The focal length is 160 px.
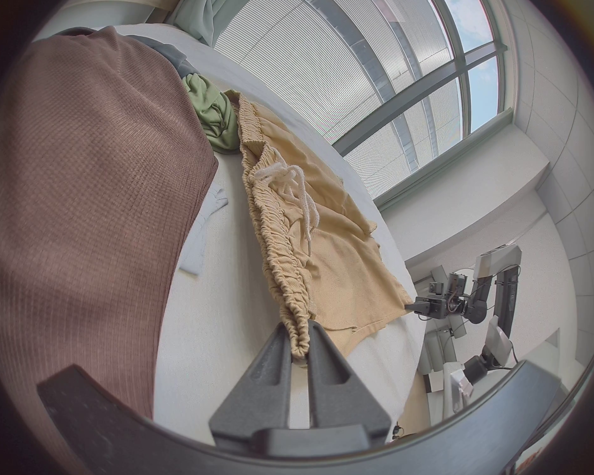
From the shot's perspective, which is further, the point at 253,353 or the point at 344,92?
the point at 344,92

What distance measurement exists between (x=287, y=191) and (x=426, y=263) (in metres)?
2.81

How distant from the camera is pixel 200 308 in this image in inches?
3.46

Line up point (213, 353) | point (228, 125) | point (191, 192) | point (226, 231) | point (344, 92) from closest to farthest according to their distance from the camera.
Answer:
point (213, 353) < point (191, 192) < point (226, 231) < point (228, 125) < point (344, 92)

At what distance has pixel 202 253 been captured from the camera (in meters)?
0.11

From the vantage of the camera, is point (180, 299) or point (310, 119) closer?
point (180, 299)

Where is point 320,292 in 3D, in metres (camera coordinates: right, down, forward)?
(0.026, 0.062, 0.177)

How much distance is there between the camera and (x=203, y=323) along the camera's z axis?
0.277 ft

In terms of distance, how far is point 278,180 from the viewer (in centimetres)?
14.2

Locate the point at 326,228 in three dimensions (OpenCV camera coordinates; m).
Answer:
(0.047, -0.014, 0.253)

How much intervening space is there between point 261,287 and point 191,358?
7.4cm

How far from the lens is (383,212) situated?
2.06 metres

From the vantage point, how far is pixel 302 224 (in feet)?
0.49

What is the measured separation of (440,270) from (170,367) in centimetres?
266.4

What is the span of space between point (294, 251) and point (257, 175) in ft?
0.23

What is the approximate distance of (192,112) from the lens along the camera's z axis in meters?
0.12

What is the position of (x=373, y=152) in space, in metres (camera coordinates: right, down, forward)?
(0.768, -0.848, 1.428)

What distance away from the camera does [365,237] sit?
35.5cm

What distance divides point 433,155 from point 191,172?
2422mm

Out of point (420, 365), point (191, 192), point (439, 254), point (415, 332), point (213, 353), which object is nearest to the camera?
point (213, 353)

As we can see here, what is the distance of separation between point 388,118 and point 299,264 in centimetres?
163.7

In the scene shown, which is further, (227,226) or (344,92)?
(344,92)

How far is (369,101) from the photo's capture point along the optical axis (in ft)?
3.41
